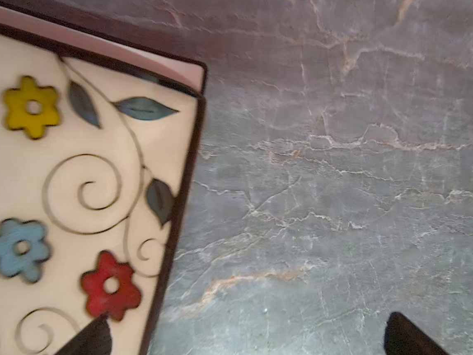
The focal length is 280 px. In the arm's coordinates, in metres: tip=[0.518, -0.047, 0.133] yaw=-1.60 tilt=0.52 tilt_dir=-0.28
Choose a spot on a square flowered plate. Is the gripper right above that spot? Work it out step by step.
Square flowered plate: pixel (26, 143)
Where the gripper would land: (222, 249)
Error right in the picture ≈ -0.121 m
Error up in the picture ≈ 0.070 m
Picture right, in the arm's axes = (cos(yaw), sin(yaw)) = (cos(-1.60), sin(-1.60)) = (-0.029, -1.000)
Picture up, in the arm's axes = (-sin(yaw), cos(yaw)) = (1.000, -0.029)
Move = error right * picture right + error up * picture up = -0.121 * (-0.029, -1.000) + 0.070 * (1.000, -0.029) = (0.074, 0.119) m
New position = tip + move = (0.518, -0.047) + (0.074, 0.119) = (0.592, 0.072) m
Length of the move = sqrt(0.074^2 + 0.119^2) = 0.140 m
Lined up (within 0.02 m)? 0.140 >= 0.02, so no
